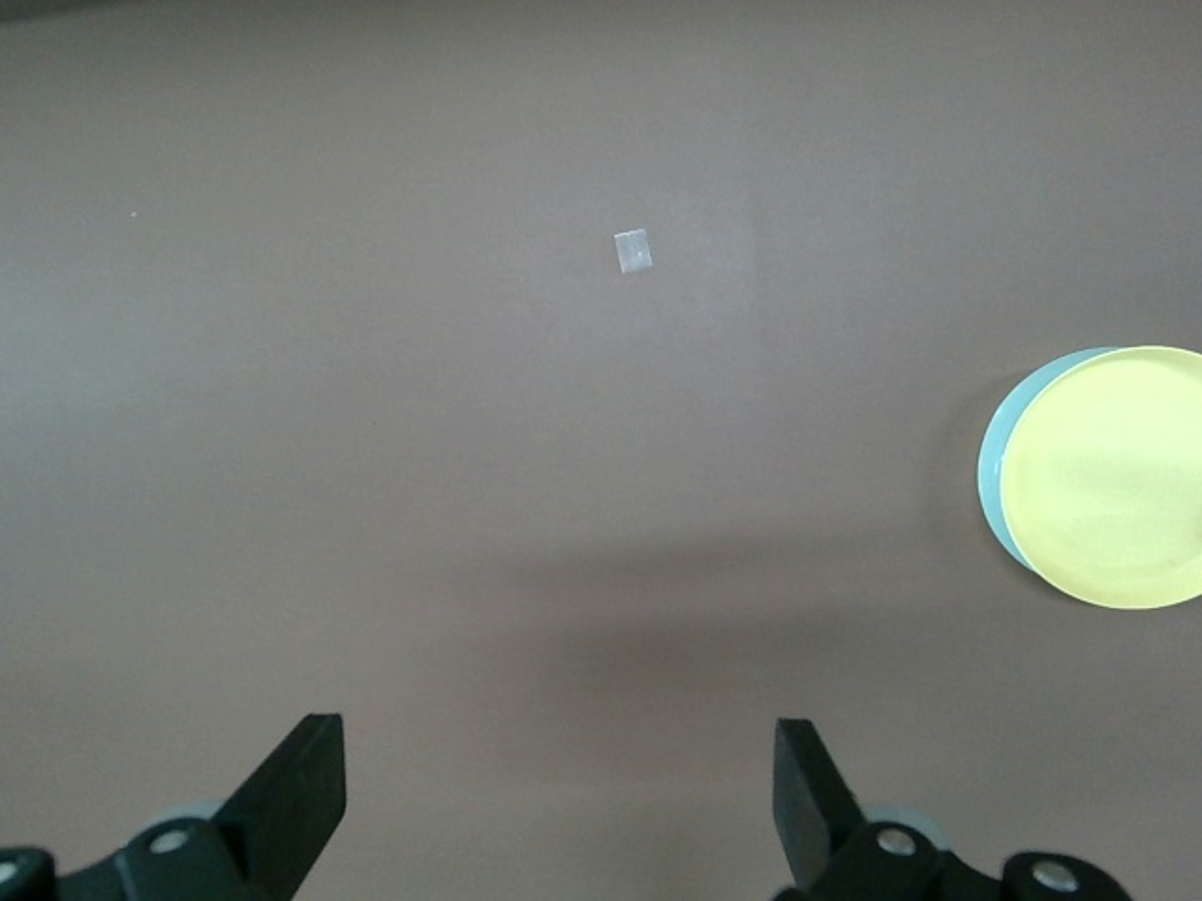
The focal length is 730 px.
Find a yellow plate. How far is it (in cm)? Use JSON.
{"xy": [1103, 451], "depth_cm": 50.4}
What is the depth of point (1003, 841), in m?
0.57
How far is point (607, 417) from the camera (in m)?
0.57
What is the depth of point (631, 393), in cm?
56.6
